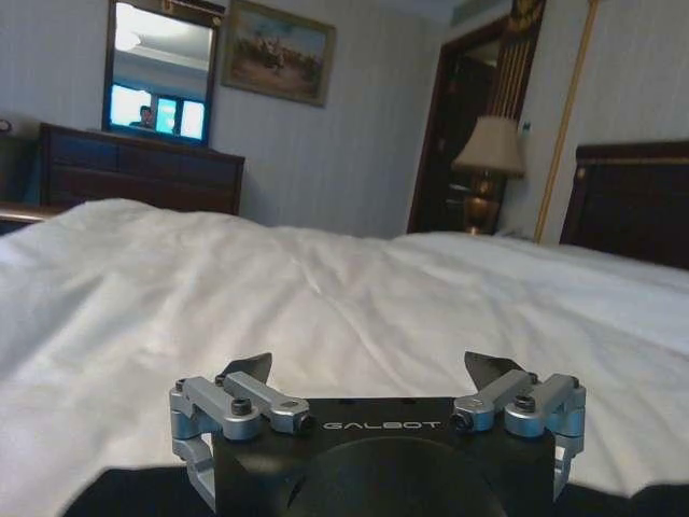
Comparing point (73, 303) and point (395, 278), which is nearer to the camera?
point (73, 303)

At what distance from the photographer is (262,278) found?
663 mm

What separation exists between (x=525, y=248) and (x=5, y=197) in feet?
9.270

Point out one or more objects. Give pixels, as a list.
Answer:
- mirror [162, 71]

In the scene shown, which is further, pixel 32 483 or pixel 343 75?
pixel 343 75

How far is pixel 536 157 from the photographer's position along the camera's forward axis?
2.480 metres

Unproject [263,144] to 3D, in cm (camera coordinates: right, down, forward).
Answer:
(-64.6, -92.5, 328.8)

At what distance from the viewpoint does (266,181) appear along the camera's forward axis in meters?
3.353

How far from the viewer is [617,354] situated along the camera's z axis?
0.616 m

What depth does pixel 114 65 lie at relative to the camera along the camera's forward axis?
281.4 centimetres

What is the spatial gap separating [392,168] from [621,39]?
6.245 ft

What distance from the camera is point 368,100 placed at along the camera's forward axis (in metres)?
3.487

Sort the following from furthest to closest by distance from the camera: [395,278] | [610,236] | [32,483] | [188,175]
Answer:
[188,175] > [610,236] > [395,278] > [32,483]

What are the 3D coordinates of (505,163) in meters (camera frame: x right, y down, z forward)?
(0.895, -0.570, 2.391)

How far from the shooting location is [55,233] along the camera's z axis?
70.9 centimetres

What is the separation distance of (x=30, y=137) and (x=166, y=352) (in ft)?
8.659

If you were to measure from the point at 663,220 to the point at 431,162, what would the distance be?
2107 millimetres

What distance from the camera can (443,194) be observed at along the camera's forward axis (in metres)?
3.610
